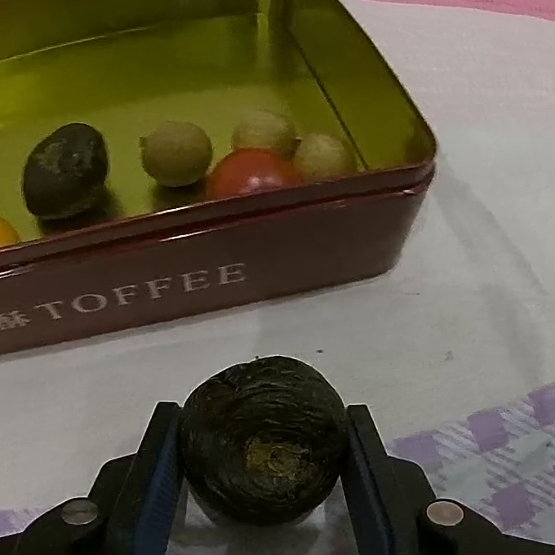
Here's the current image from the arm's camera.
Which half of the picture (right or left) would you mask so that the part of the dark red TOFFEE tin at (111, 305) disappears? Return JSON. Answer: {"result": "left"}
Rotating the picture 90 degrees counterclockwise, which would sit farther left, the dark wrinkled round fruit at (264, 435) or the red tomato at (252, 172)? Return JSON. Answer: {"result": "the red tomato"}
